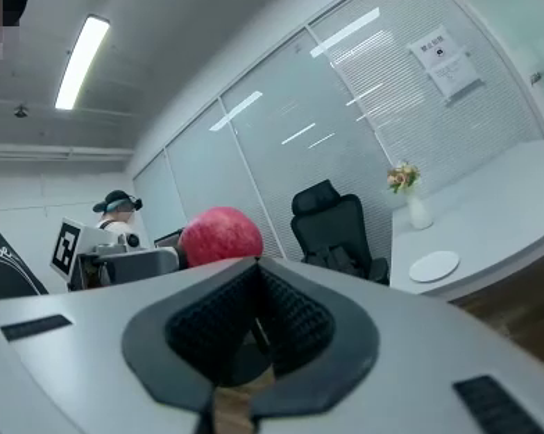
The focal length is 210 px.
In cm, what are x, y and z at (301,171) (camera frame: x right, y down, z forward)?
(24.1, -35.8, 164.0)

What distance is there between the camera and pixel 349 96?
1.316m

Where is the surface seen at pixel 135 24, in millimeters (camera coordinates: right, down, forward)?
(-1631, -2122, 1470)

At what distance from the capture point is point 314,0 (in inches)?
45.75

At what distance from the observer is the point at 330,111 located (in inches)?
55.53

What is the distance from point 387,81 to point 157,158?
2.723 m

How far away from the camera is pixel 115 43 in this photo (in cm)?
158.9

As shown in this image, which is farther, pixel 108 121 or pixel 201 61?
pixel 108 121

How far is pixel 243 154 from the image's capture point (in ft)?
6.072

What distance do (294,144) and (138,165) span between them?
97.38 inches

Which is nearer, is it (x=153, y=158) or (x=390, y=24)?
(x=390, y=24)

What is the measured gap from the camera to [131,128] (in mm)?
2710

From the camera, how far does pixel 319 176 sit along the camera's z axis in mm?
1586

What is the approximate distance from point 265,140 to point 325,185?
714mm

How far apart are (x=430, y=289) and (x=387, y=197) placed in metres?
1.051

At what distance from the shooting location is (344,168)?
4.867 feet

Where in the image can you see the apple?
[221,235]

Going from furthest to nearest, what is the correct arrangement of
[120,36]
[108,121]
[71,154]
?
[108,121]
[71,154]
[120,36]
